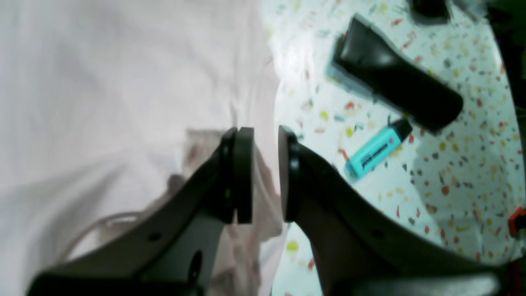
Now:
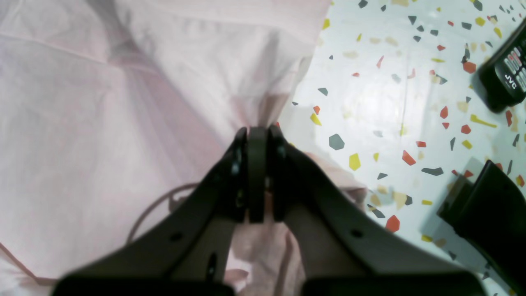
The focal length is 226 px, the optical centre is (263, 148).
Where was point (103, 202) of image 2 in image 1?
[46, 95]
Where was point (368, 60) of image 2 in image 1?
out of view
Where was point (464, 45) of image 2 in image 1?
out of view
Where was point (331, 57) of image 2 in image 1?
out of view
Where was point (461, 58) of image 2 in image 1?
out of view
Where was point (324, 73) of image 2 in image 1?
out of view
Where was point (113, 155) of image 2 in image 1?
[43, 51]
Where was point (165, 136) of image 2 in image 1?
[96, 28]
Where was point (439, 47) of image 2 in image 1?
out of view
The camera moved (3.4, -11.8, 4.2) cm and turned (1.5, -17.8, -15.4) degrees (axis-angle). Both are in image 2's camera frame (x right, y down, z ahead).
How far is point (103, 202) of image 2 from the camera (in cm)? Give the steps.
In image 1: (46, 95)
Lens distortion: small
Without the rotation = (46, 95) rotated by (-1.5, 17.8, 15.4) degrees = (168, 74)
Disparity in y = 74 - 202 = -128 px
Pixels from centre = 74 - 148 = -74 px
Depth = (focal length · move down - pixels from centre · move ahead) / disparity = (226 · (-11.8) - (-74) · 4.2) / (-128) = (-2666.8 - (-310.8)) / (-128) = -2356 / (-128) = 18.4 cm
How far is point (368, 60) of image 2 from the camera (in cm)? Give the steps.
In image 1: out of view, so can't triangulate
Depth by eye ≈ 21.1 cm
